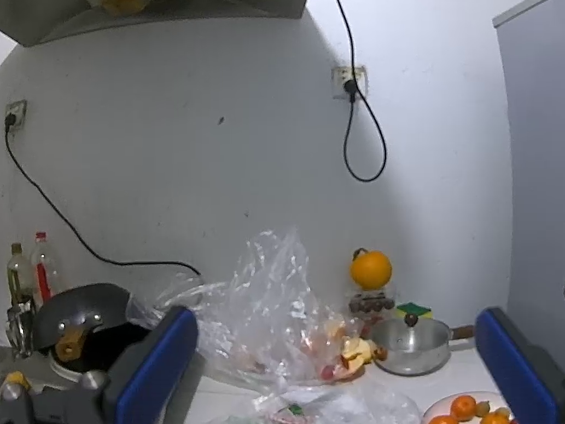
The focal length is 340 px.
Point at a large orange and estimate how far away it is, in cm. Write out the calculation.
Location: (370, 266)
Edge pixels: (350, 267), (391, 274)
Span in pixels = sqrt((391 - 350)^2 + (274 - 267)^2) = 42 px
Actual span ≈ 9.6 cm
Distance from the camera = focal length * actual span / span in pixels = 340 * 9.6 / 42 = 77.7 cm
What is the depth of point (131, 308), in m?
0.52
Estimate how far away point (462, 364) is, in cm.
59.3
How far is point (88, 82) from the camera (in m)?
0.67
